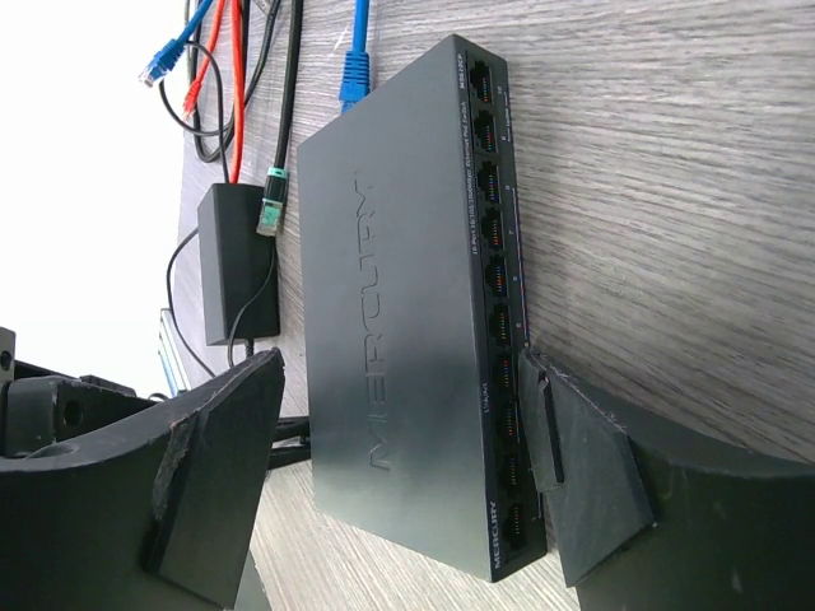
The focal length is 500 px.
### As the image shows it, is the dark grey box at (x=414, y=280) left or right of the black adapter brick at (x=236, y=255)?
right

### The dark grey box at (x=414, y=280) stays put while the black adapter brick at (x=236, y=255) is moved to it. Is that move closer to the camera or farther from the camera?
closer

